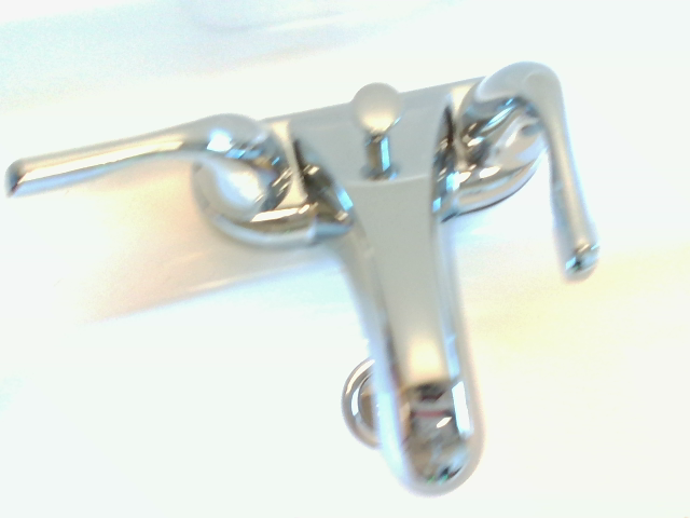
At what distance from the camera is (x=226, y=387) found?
0.401 meters

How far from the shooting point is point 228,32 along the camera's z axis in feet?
1.573

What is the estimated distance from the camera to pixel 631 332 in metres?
0.405

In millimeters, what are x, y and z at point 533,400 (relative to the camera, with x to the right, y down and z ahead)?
(112, 89, 395)

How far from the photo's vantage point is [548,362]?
401mm

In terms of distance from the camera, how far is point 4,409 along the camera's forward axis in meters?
0.400

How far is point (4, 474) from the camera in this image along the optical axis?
0.389m

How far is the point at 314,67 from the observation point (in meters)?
0.474

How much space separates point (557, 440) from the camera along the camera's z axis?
0.388m

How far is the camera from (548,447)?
15.26 inches
